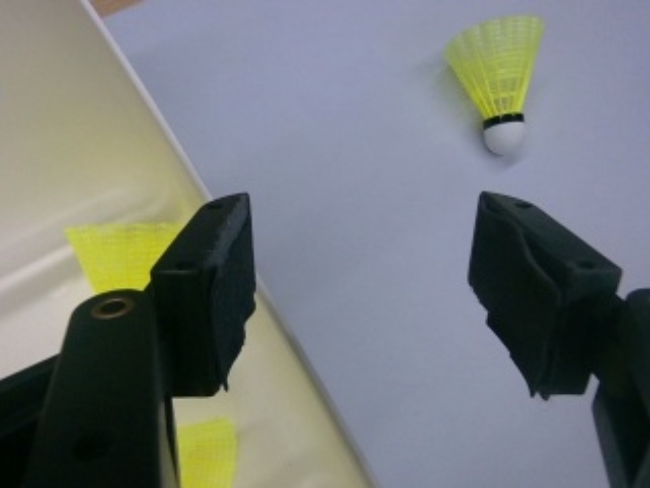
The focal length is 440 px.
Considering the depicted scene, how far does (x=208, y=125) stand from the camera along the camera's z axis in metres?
0.299

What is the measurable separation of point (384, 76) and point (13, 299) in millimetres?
278

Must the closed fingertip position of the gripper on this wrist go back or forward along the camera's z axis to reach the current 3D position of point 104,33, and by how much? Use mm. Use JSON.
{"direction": "forward", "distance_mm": 35}

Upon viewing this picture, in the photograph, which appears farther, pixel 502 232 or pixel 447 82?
pixel 447 82

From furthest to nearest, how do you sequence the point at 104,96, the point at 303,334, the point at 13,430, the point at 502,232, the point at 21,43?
1. the point at 303,334
2. the point at 104,96
3. the point at 21,43
4. the point at 502,232
5. the point at 13,430

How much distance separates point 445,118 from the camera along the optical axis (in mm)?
317

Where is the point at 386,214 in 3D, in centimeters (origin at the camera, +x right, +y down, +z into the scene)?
(4.1, -1.9, 29.0)

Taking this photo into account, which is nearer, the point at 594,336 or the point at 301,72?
the point at 594,336

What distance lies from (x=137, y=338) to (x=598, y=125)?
0.366 metres

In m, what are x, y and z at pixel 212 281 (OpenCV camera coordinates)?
(-0.020, 0.007, 0.078)

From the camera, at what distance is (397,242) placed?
11.22 inches

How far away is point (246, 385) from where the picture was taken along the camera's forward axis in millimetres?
245

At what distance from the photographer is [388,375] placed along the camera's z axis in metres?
0.260

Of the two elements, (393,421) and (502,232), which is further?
(393,421)

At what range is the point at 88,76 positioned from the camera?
0.191 m

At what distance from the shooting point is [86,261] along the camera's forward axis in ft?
0.724

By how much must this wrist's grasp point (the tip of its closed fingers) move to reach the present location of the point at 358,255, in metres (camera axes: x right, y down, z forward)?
(0.015, 0.012, 0.173)

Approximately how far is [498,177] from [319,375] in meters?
0.182

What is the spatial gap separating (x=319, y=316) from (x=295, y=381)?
0.041 m

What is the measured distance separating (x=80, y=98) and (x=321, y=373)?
0.613 feet

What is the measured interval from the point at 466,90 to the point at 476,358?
182mm

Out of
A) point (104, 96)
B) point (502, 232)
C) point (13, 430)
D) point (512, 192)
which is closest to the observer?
point (13, 430)

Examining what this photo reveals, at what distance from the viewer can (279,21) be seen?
1.082 ft

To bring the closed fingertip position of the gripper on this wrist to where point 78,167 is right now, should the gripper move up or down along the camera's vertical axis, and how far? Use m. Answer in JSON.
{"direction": "up", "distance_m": 0.037}

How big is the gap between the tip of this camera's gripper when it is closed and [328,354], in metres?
0.168

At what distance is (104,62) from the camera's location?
7.19 inches

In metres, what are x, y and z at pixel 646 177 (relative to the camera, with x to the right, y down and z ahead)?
(0.237, -0.049, 0.317)
